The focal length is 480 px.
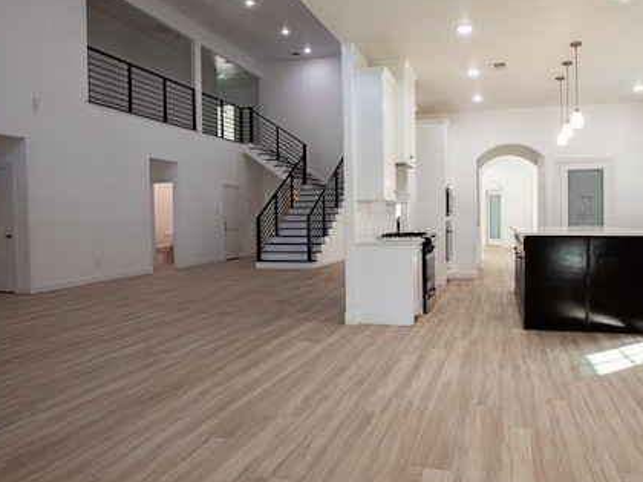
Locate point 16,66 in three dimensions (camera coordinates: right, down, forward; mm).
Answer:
(-4416, -2564, 7464)

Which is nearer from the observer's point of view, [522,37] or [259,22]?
[522,37]

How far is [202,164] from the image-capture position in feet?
38.2

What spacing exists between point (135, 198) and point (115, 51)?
4.36m

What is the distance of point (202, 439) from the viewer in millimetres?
2616

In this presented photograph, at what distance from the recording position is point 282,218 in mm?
12580

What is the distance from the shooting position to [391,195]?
5655mm

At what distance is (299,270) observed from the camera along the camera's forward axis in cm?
1034

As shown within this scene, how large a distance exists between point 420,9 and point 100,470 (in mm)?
4267

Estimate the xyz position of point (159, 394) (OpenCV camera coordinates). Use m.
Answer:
(-1.06, 1.02, 3.33)

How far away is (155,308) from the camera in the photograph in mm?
6391

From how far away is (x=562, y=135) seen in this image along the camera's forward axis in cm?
629

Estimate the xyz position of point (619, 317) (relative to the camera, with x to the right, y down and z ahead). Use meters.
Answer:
(2.98, 0.76, 4.45)

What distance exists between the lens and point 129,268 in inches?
380

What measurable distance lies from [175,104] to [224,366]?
34.0 ft

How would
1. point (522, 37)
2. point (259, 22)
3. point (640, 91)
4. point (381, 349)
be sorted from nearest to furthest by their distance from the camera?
point (381, 349), point (522, 37), point (640, 91), point (259, 22)

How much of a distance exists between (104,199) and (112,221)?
413 mm

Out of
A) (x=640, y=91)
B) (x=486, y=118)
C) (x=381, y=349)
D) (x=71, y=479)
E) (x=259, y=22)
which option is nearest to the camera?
(x=71, y=479)

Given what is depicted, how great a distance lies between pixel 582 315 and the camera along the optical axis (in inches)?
180

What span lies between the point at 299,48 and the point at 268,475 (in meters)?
12.6

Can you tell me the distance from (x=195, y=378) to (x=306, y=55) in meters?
12.1

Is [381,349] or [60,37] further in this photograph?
[60,37]
